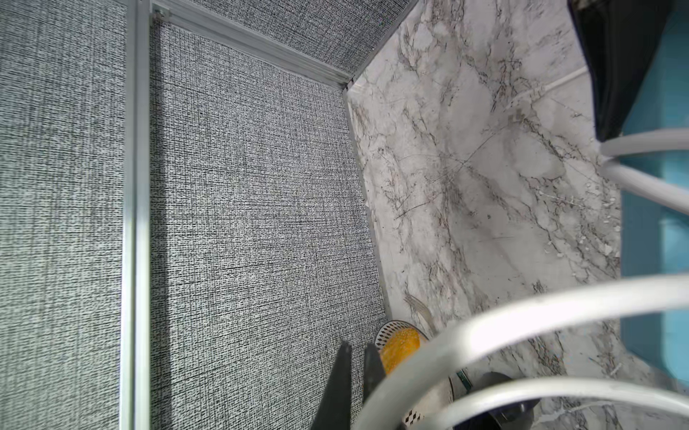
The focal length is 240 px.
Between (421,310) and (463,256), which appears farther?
(421,310)

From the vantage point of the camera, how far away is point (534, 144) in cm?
35.1

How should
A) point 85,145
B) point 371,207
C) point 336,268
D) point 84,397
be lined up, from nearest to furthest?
point 84,397
point 85,145
point 336,268
point 371,207

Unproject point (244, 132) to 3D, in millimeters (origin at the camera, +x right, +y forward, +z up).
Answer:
(-234, 523, 177)

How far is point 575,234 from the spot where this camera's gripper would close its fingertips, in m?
0.371

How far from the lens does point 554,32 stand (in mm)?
333

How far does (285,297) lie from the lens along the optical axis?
0.491 m

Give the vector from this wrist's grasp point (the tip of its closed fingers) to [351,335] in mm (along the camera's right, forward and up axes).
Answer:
(-2, 461, -203)

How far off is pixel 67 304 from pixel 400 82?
66.4 centimetres

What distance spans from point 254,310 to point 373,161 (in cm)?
41.2

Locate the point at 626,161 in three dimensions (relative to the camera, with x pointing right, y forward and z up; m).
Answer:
(0.119, 0.105, 0.024)

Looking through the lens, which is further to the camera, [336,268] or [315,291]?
[336,268]

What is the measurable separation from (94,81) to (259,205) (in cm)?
30.8

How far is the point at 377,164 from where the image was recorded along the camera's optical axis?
599mm

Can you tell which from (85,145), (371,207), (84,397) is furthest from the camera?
(371,207)

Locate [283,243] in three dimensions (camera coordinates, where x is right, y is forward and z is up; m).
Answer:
(-0.147, 0.518, -0.050)

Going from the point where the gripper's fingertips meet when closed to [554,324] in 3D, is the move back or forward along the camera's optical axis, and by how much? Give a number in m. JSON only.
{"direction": "back", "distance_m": 0.035}

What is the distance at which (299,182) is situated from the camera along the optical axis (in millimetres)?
576

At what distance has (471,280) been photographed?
0.425m

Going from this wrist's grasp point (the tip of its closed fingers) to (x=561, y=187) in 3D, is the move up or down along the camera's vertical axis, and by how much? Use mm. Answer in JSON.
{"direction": "up", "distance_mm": 92}

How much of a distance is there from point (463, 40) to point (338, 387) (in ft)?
1.770

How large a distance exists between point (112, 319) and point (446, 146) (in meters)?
0.591

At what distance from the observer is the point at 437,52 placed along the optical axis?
18.49 inches

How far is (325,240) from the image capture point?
0.579 meters

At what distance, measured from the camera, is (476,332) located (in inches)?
2.43

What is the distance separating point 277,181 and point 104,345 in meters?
0.365
